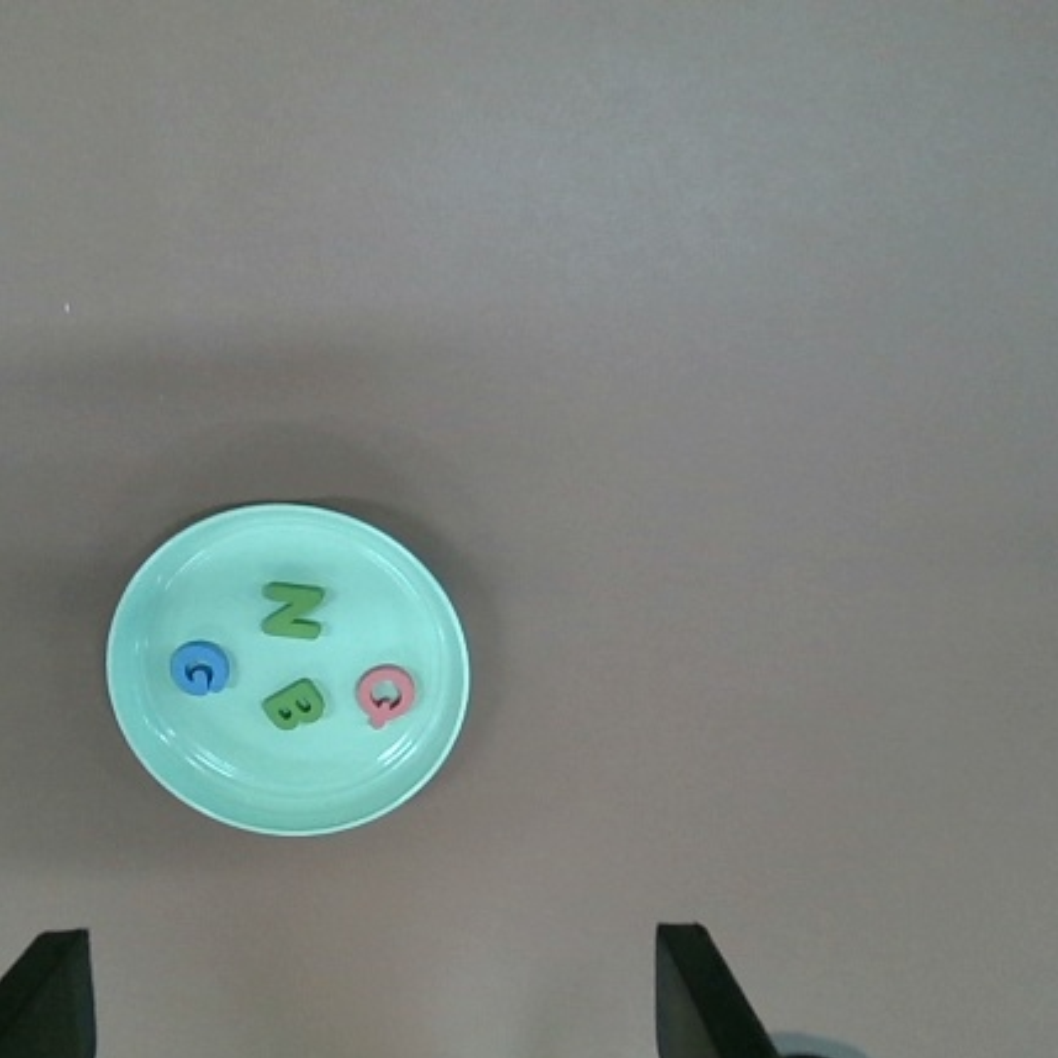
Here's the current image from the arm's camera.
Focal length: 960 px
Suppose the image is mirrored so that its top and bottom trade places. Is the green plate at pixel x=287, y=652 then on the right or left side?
left

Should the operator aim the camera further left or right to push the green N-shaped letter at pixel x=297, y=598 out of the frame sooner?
right

